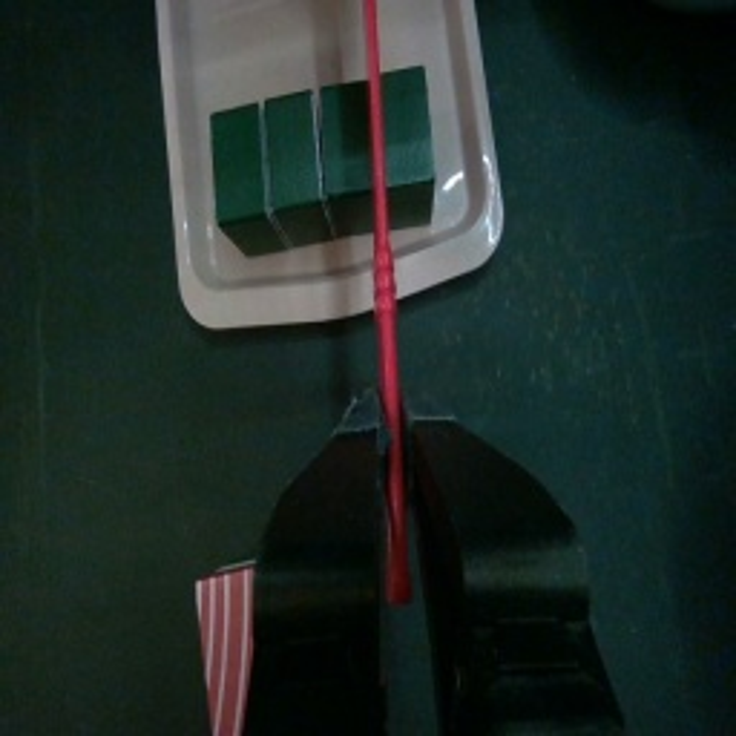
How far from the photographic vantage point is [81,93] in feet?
0.796

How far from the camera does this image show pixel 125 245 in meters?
0.231

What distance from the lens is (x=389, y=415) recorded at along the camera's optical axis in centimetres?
12.4

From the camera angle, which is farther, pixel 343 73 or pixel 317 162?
pixel 343 73

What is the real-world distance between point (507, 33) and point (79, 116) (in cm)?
22.9

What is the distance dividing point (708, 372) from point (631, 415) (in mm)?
38

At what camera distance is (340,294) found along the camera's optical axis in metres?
0.213

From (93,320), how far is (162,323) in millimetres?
37

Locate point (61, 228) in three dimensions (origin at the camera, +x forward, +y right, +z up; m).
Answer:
(0.235, -0.162, 0.054)

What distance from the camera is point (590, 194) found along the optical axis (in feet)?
0.704

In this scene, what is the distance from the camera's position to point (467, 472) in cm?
9.2

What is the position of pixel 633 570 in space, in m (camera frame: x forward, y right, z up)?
(0.196, 0.115, -0.067)

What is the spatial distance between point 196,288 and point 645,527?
0.222 m

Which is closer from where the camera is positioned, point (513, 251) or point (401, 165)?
point (401, 165)

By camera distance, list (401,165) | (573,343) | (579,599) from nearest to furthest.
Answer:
1. (579,599)
2. (401,165)
3. (573,343)

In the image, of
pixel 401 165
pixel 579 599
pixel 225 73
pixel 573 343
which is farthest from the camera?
pixel 225 73

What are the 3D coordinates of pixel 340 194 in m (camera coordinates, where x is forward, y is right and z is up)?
(0.183, -0.012, 0.052)

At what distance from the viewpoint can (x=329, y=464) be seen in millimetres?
97

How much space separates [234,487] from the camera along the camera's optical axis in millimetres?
214

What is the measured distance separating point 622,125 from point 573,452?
0.399 feet

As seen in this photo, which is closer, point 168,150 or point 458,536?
point 458,536

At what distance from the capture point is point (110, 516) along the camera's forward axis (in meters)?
0.217

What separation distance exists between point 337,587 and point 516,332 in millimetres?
162
